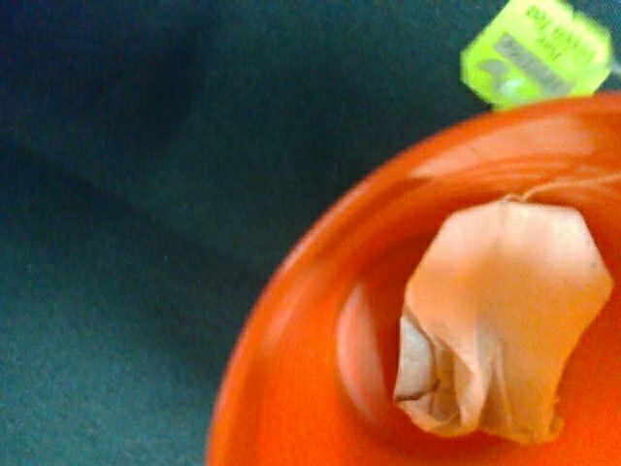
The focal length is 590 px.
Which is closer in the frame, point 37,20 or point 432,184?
point 432,184

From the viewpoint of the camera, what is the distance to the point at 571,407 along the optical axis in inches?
4.91

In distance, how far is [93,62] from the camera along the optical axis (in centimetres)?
14.1

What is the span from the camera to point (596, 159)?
0.072 m

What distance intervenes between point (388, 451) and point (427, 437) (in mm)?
10

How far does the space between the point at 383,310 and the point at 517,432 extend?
0.123 feet

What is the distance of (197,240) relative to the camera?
0.141m

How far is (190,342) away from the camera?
0.141m

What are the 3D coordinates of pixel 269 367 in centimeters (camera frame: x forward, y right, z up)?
(7.0, -0.5, -1.6)

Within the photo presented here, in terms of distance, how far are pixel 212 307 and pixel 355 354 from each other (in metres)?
0.036

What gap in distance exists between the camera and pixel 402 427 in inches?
5.37

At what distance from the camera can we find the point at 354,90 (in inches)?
5.50

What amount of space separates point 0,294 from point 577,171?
12.8 cm

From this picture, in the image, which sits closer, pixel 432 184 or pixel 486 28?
pixel 432 184

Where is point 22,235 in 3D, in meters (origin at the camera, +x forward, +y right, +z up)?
(0.142, -0.069, 0.000)

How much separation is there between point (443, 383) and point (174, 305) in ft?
0.211

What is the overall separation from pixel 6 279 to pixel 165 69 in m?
0.063

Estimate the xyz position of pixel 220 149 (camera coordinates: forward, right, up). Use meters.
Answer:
(0.140, -0.022, 0.020)

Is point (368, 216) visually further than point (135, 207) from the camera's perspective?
No

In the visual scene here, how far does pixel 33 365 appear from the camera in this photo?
142 millimetres

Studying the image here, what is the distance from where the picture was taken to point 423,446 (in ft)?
0.446
